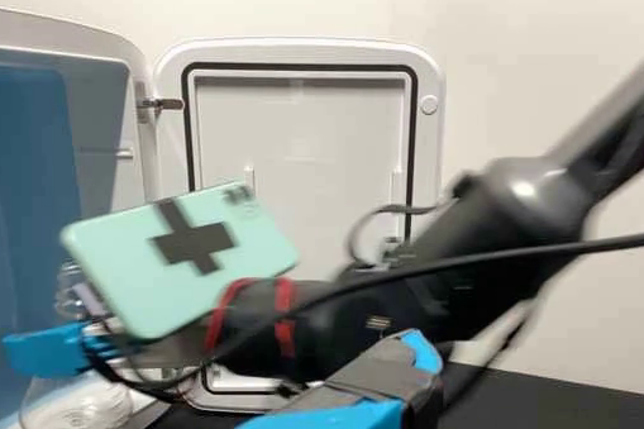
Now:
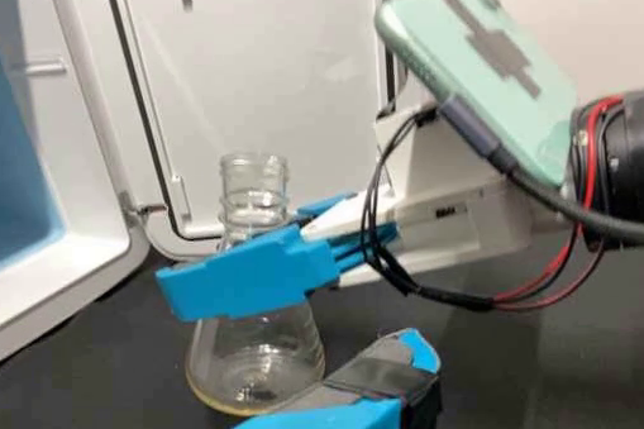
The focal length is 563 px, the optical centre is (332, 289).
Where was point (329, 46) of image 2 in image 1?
[360, 251]
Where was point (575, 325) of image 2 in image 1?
out of view
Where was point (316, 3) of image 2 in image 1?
[354, 220]
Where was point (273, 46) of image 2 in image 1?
[315, 247]
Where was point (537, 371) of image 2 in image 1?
out of view
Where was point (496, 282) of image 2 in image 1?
out of view
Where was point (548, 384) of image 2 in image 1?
out of view
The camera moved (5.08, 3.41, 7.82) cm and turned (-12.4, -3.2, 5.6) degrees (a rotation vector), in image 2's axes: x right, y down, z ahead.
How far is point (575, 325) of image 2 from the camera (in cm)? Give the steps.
In image 1: out of view, so can't triangulate
Depth ≈ 39.6 cm
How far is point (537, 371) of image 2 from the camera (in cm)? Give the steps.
In image 1: out of view, so can't triangulate
Depth ≈ 35.8 cm
